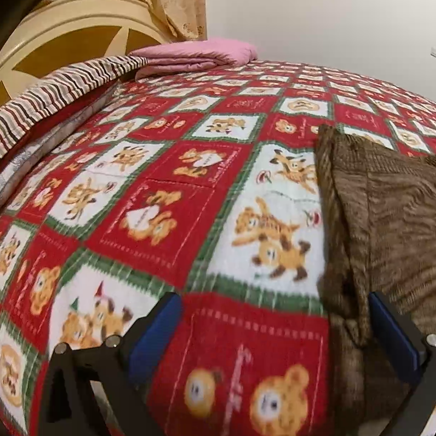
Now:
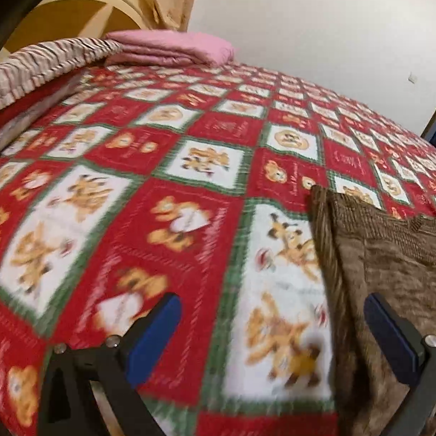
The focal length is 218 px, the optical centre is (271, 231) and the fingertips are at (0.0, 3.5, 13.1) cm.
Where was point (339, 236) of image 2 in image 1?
[337, 170]
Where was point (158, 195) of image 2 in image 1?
[185, 149]
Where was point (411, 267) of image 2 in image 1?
[424, 193]
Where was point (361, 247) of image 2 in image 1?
[363, 180]
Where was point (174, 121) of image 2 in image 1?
[199, 105]
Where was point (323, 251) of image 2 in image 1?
[320, 173]
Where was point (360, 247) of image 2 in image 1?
[361, 180]
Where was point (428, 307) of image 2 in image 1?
out of view
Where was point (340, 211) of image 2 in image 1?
[341, 151]
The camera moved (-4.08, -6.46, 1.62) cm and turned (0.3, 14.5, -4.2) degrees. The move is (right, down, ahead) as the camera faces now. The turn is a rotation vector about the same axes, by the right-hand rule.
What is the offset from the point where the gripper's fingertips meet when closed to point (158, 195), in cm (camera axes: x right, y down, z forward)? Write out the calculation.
Match in image 1: (185, 149)
Lens distortion: too large to triangulate
Depth ≈ 16.2 cm
Right of the camera ≈ -9.4 cm
Down from the camera ≈ -3.0 cm
From the fingertips = (right, down, depth) − fingertips = (-9.4, -3.0, 16.2) − (0.0, 3.5, 13.1) = (-9.4, -6.5, 3.1) cm
Would the fingertips close on that exact spot? no
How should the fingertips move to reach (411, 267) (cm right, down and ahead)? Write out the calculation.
Match in image 1: (424, 193)
Lens distortion: too large to triangulate
Depth ≈ 17.6 cm
Right of the camera ≈ 13.4 cm
Down from the camera ≈ 3.5 cm
From the fingertips = (right, down, depth) − fingertips = (13.4, 3.5, 17.6) − (0.0, 3.5, 13.1) = (13.4, 0.0, 4.5) cm
Would the fingertips close on that exact spot? no
